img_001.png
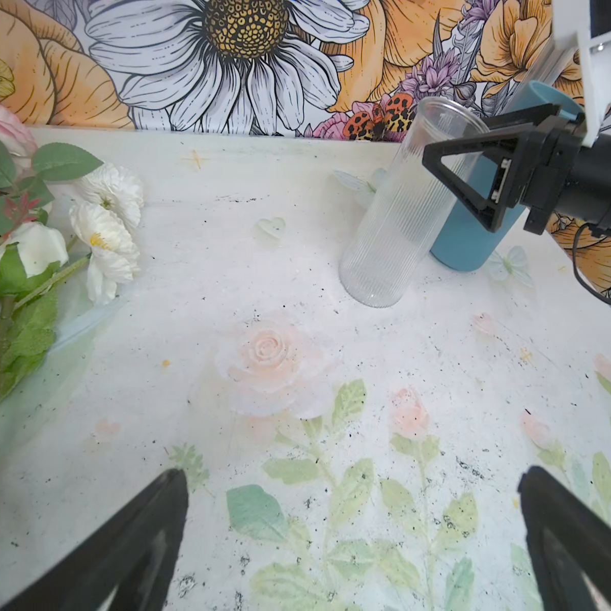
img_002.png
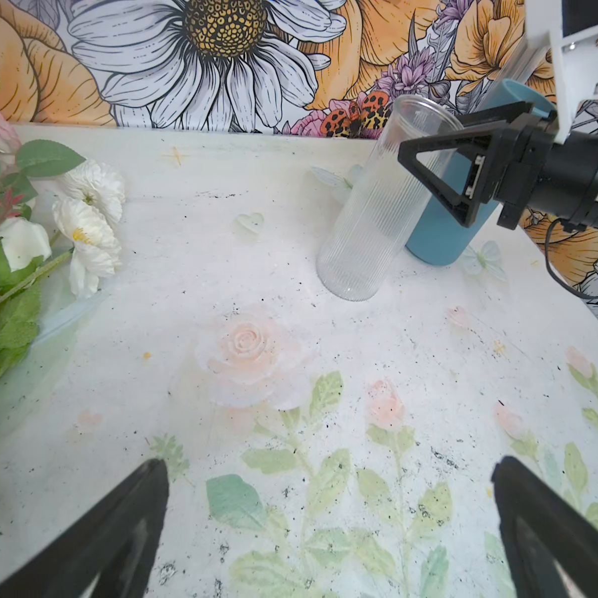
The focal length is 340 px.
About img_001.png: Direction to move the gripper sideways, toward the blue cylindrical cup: right.
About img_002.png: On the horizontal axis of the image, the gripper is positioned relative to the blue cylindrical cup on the left.
